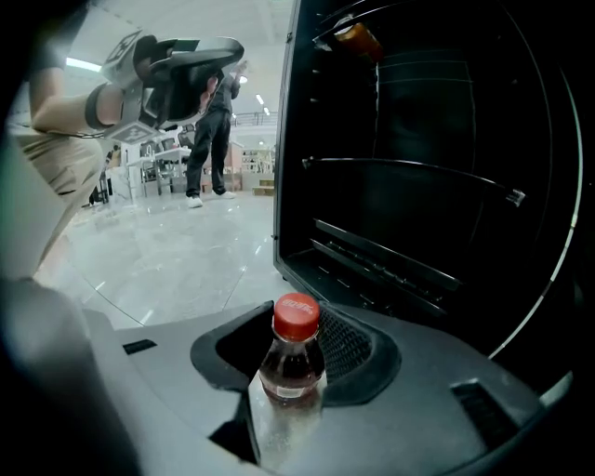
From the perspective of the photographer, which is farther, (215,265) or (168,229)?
(168,229)

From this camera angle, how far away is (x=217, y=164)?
1.22 meters

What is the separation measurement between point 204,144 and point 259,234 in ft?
3.45

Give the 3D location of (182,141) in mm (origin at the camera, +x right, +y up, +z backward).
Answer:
(-2380, 1910, -2090)

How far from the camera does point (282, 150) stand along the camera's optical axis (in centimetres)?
22.4

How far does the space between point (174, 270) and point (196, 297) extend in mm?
141

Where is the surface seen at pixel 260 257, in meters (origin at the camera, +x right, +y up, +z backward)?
(-0.105, -0.068, -0.387)

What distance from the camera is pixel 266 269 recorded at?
1.120ft

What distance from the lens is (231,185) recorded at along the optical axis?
200.9cm

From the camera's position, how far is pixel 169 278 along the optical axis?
25.9 centimetres

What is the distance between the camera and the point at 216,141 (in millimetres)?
1084

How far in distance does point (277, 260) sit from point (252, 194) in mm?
1662

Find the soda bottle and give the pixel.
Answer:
(291,357)

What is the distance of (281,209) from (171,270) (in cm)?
33.2

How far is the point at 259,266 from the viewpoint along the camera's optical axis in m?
0.35

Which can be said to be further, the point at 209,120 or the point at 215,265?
the point at 209,120

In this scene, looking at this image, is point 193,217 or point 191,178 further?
point 191,178

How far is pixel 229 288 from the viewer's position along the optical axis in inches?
10.45
